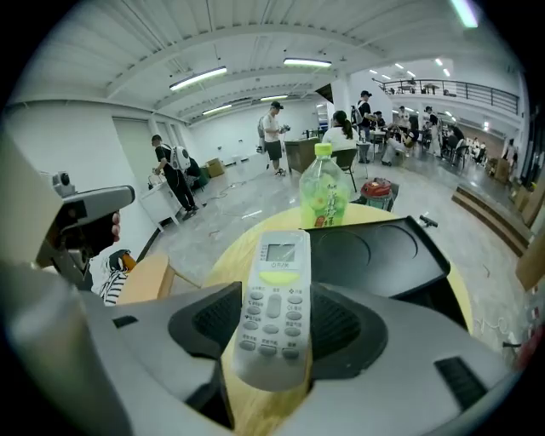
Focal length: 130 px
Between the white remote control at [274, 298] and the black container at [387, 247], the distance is 0.20 m.
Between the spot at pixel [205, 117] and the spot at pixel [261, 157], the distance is 3.69 m.
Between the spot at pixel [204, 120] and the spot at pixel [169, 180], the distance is 4.30 m.
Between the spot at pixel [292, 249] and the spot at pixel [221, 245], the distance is 1.51 m.
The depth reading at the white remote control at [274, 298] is 0.08 m.
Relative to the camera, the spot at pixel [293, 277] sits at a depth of 0.09 m.
